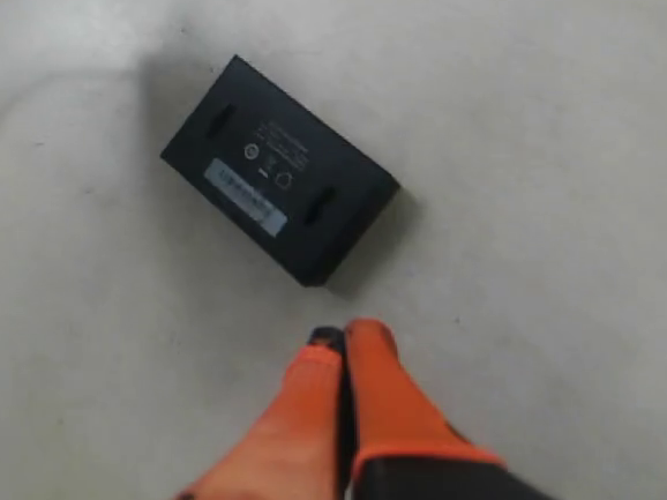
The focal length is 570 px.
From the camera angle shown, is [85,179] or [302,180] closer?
[302,180]

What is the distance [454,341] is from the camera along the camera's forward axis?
0.22 metres

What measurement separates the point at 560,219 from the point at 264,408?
5.44 inches

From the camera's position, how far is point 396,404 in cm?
8.6

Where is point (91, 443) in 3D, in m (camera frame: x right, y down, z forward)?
(-0.106, 0.085, 0.258)

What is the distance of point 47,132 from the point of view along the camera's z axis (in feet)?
0.92

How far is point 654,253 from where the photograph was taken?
20.1 cm

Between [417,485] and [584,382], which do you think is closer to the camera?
[417,485]

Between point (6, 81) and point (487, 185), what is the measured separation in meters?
0.25

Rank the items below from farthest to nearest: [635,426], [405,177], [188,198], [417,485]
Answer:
[188,198]
[405,177]
[635,426]
[417,485]

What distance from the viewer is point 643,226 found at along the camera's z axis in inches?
8.00

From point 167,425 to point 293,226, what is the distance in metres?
0.10

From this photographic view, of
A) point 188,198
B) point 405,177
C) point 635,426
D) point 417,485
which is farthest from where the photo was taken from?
point 188,198

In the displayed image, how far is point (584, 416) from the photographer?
0.667ft

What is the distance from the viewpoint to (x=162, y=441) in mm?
249

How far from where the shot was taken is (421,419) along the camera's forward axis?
8.2 cm

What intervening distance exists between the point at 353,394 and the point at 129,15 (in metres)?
0.25

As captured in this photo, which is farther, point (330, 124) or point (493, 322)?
point (330, 124)

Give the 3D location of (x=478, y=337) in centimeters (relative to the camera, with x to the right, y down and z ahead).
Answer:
(5.5, 3.3, 21.6)

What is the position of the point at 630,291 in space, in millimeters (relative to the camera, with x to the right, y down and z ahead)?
(105, 15, 202)

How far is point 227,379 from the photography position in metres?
0.24

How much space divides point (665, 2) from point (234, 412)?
0.761 ft
